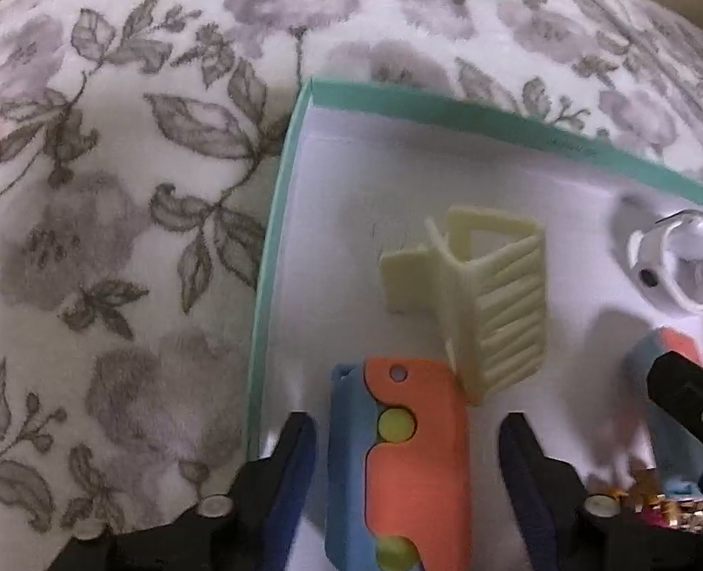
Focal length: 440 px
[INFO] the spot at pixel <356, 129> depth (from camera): 166 mm
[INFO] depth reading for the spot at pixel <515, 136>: 165 mm
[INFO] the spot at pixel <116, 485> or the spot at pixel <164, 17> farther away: the spot at pixel <164, 17>
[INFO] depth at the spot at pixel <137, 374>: 137 mm
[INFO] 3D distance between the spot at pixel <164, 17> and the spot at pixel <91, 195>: 109 mm
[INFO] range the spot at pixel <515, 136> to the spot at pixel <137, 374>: 170 mm
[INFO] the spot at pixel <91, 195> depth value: 154 mm
